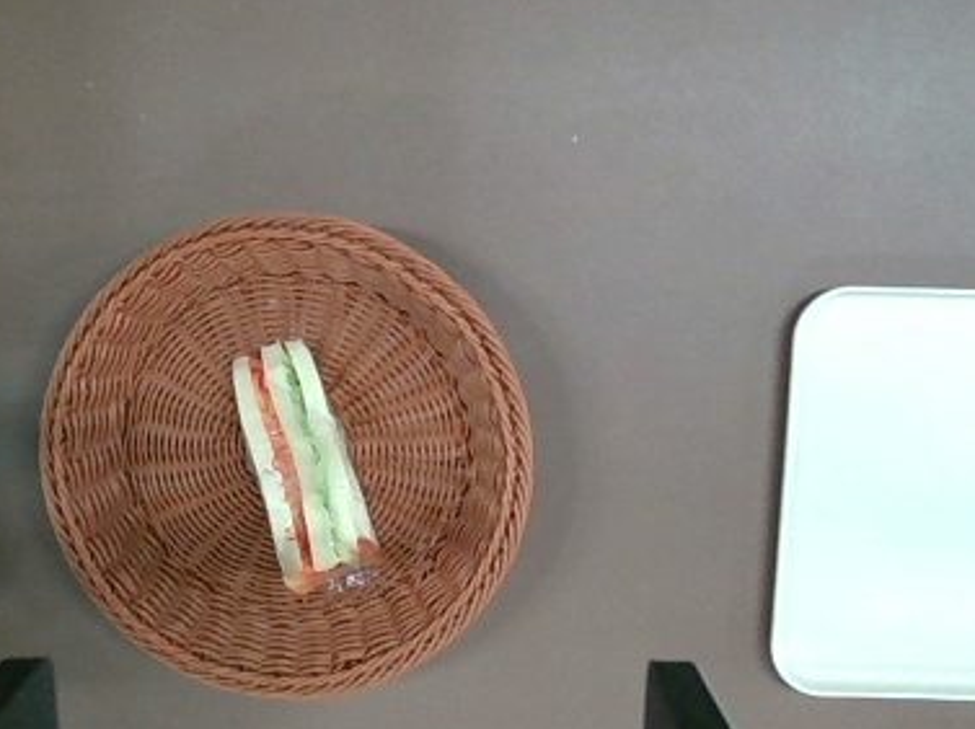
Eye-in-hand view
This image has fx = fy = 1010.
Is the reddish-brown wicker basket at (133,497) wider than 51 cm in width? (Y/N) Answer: N
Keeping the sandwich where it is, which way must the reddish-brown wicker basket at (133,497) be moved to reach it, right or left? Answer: Right
